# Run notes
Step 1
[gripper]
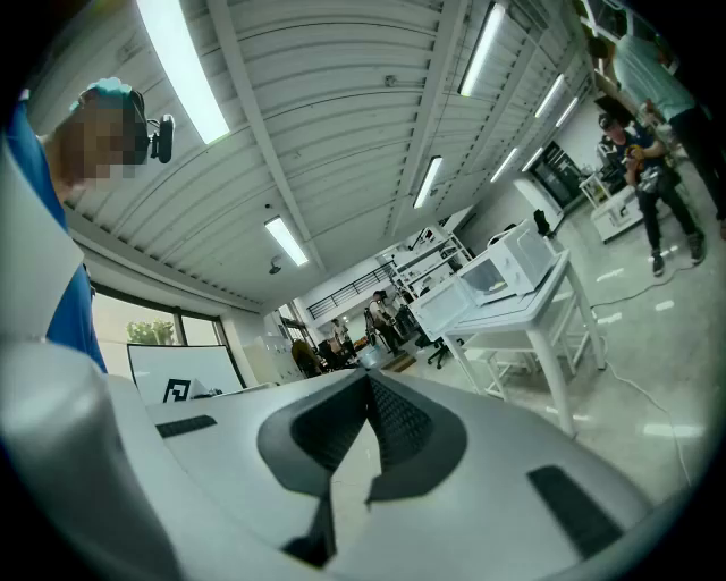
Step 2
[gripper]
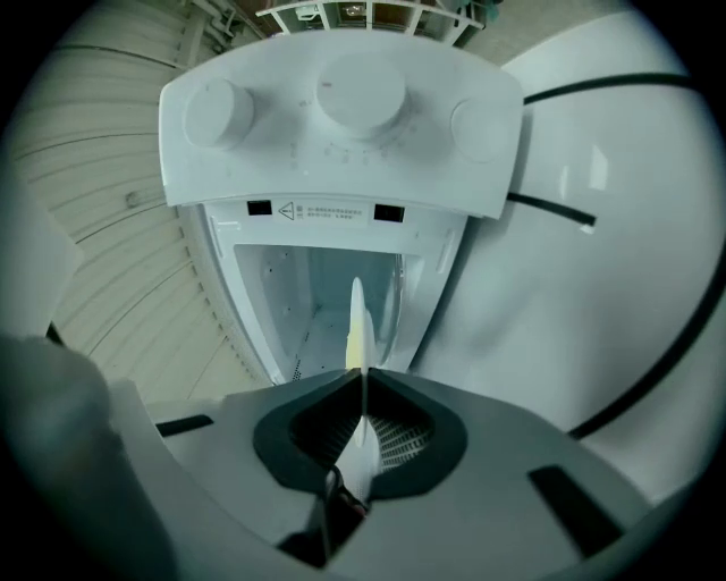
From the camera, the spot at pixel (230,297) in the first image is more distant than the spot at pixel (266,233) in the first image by 0.5 meters.
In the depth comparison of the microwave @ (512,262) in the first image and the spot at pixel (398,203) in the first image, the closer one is the microwave @ (512,262) in the first image.
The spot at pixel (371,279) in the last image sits 0.4 meters from the camera.
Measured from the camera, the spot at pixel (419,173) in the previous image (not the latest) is 2.6 meters away.
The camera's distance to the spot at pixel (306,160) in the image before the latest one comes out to 1.6 meters.
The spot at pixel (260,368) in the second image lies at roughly 2.8 meters from the camera.
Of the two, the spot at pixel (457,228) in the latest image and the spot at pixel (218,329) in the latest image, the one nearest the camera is the spot at pixel (457,228) in the latest image.
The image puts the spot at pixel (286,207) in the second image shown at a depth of 0.1 meters.
